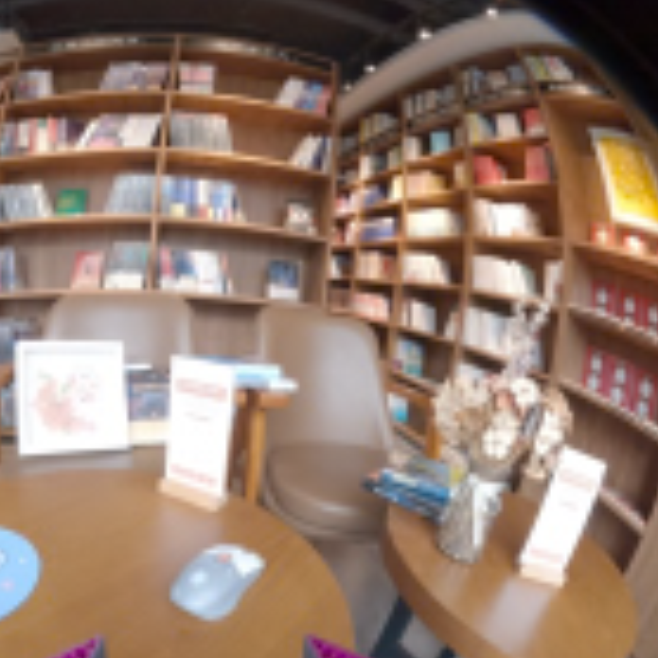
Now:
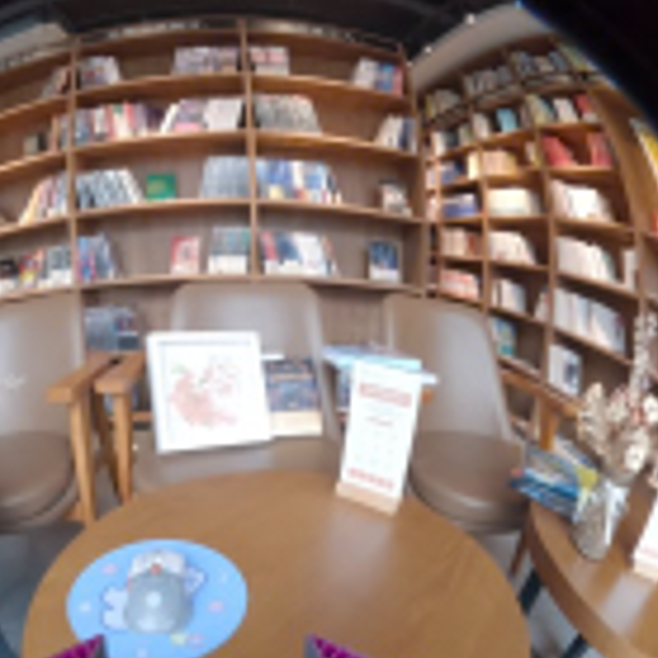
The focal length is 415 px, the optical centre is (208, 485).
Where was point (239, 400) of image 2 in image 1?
[99, 407]
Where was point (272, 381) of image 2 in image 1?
[135, 390]
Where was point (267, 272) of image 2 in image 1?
[161, 288]
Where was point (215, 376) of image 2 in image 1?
[78, 384]
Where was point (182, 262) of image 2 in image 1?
[83, 277]
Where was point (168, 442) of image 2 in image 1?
[27, 446]
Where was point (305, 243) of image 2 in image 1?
[202, 261]
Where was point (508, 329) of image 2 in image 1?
[417, 349]
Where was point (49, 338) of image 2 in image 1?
out of view
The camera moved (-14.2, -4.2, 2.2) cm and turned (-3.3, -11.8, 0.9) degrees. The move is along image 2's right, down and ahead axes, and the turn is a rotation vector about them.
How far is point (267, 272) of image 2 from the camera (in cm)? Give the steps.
In image 1: (161, 288)
Lens distortion: too large to triangulate
Depth by eye ~ 175.1 cm
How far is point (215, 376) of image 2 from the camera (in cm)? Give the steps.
In image 1: (78, 384)
Lens distortion: too large to triangulate
Depth by eye ~ 100.7 cm
